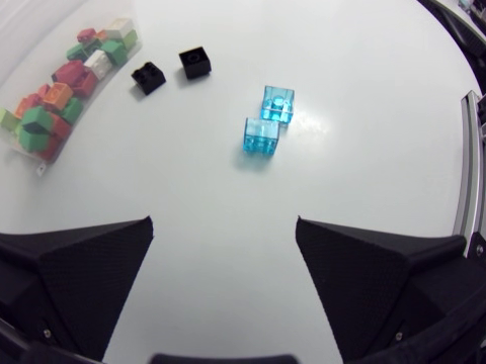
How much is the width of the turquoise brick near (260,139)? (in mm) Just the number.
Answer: 30
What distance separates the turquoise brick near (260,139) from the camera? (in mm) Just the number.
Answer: 204
